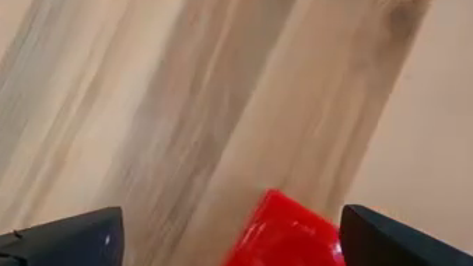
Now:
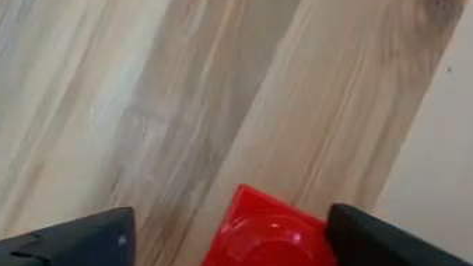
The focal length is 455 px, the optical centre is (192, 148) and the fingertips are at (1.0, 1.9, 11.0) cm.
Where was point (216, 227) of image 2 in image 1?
[218, 206]
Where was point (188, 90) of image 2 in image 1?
[193, 90]
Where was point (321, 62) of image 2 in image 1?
[305, 68]
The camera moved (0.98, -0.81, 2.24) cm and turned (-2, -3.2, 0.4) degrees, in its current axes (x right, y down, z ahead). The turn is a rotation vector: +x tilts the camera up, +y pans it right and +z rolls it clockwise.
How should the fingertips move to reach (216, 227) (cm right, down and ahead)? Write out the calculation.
Match in image 1: (218, 206)
Lens distortion: small
With the camera's turn undone = (218, 206) rotated by (2, 3.2, -0.4) degrees = (244, 190)
Parallax in y = 190 − 227 = -37 px
Pixels from centre = 190 − 148 = 42 px
Depth = (focal length × move down − pixels from centre × move ahead) ÷ parallax = (455 × (-0.81) − 42 × 2.24) ÷ (-37) = (-368.55 − 94.08) ÷ (-37) = -462.63 ÷ (-37) = 12.5 cm
Right of the camera = (x − centre x) × depth ÷ focal length = (216 − 192) × 12.5 ÷ 455 = 0.7 cm
Down from the camera = (y − centre y) × depth ÷ focal length = (227 − 148) × 12.5 ÷ 455 = 2.2 cm
Offset = (right, down, depth) − fingertips = (0.7, 2.2, 12.5) − (1.0, 1.9, 11.0) = (-0.3, 0.3, 1.5) cm
Is that point where the fingertips would close? maybe
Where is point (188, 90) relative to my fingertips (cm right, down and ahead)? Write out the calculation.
Match in image 1: (193, 90)
Lens distortion: small
With the camera's turn undone = (193, 90) rotated by (2, 3.2, -0.4) degrees = (218, 74)
Parallax in x = 218 − 188 = 30 px
Pixels from centre = 218 − 192 = 26 px
Depth = (focal length × move right − pixels from centre × move ahead) ÷ parallax = (455 × 0.98 − 26 × 2.24) ÷ 30 = (445.9 − 58.24) ÷ 30 = 387.66 ÷ 30 = 12.9 cm
Right of the camera = (x − centre x) × depth ÷ focal length = (188 − 192) × 12.9 ÷ 455 = -0.1 cm
Down from the camera = (y − centre y) × depth ÷ focal length = (90 − 148) × 12.9 ÷ 455 = -1.6 cm
Offset = (right, down, depth) − fingertips = (-0.1, -1.6, 12.9) − (1.0, 1.9, 11.0) = (-1.1, -3.5, 1.9) cm
Is that point where the fingertips would close? no
